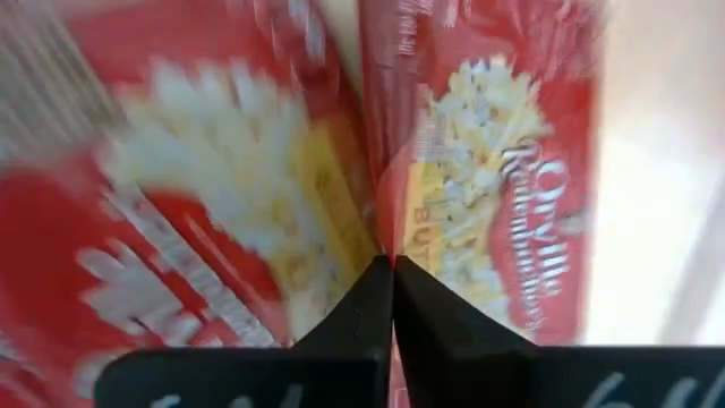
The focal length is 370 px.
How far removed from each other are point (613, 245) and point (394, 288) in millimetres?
139

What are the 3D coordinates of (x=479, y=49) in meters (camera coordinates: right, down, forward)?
(0.037, -0.049, 0.115)

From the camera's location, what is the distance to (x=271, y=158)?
0.330 feet

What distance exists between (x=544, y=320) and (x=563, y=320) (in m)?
0.012

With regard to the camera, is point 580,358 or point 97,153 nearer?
point 580,358

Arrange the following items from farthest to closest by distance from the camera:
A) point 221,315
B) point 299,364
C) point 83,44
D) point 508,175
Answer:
point 508,175
point 221,315
point 83,44
point 299,364

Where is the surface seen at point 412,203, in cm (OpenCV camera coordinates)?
(1.6, -0.1, 11.7)

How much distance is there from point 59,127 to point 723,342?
319 mm

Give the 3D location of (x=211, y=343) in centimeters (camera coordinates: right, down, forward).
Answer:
(-4.2, 3.9, 10.3)

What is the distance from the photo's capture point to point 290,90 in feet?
0.327

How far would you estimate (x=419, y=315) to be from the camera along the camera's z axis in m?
0.074

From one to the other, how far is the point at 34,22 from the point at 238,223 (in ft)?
0.204

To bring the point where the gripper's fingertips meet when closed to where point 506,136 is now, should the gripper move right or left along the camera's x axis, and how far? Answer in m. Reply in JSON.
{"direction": "right", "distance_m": 0.039}

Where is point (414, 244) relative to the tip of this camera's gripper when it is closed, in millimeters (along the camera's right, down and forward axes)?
(7, -6, 11)

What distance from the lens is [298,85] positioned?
10.0cm

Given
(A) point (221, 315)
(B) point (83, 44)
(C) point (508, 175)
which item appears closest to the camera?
(B) point (83, 44)

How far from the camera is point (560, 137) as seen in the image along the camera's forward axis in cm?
13.3

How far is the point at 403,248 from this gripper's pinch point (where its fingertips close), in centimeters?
1.1

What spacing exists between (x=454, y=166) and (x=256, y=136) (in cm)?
6.2

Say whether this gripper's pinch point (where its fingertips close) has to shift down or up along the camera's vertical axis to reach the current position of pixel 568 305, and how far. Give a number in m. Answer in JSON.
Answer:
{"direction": "down", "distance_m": 0.023}

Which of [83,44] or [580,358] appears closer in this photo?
[580,358]

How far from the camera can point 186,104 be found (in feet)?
0.299

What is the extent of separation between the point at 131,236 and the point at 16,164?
0.091 feet

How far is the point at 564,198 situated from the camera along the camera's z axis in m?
0.139

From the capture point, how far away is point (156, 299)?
96 millimetres

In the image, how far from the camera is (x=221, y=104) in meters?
0.094
